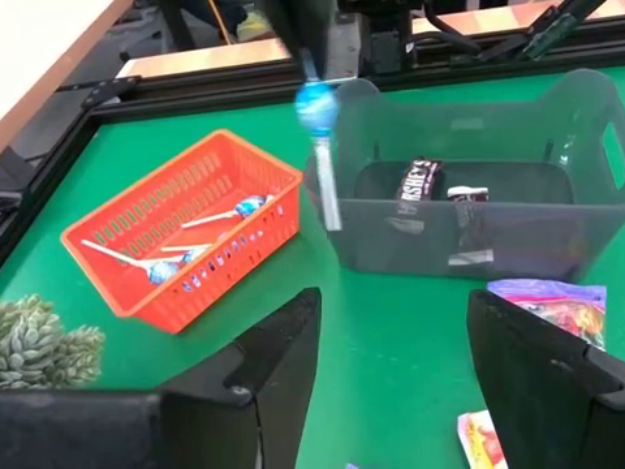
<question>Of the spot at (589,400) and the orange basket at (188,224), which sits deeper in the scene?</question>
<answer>The orange basket at (188,224).</answer>
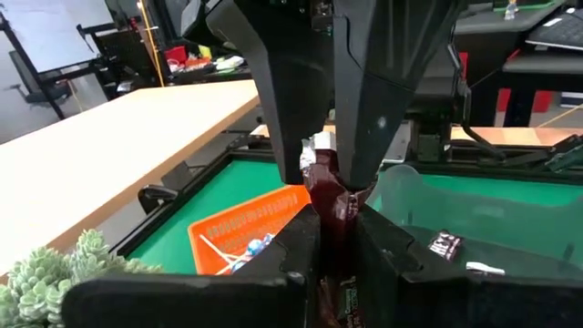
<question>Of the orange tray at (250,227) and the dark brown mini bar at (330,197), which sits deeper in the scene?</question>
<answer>The orange tray.</answer>
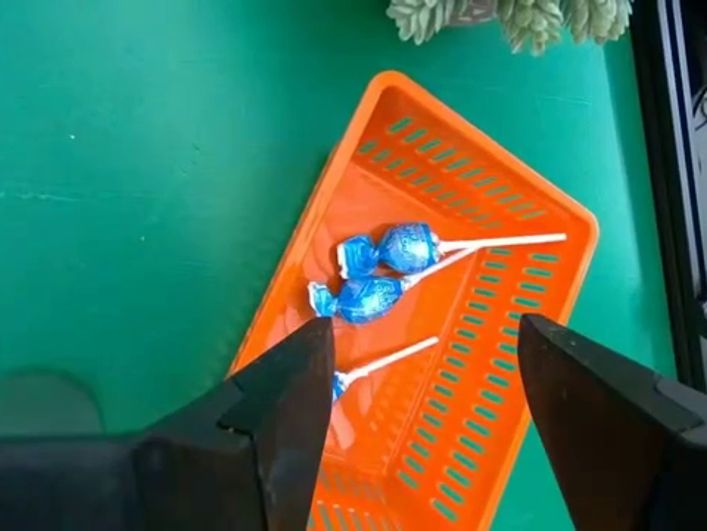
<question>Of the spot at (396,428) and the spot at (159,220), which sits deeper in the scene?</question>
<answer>The spot at (396,428).</answer>
